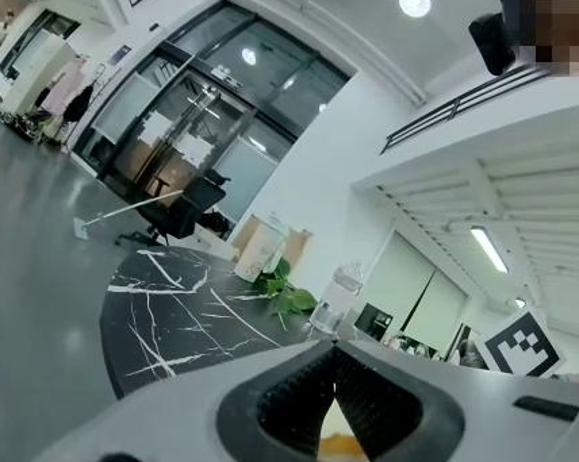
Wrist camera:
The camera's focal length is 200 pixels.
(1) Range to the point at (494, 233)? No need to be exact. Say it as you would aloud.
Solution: two hundred four centimetres
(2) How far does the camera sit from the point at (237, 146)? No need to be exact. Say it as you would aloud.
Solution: three hundred forty-four centimetres
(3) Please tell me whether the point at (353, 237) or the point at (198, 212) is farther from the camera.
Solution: the point at (353, 237)
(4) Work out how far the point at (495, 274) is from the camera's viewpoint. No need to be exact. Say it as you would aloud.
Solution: two hundred eighty centimetres
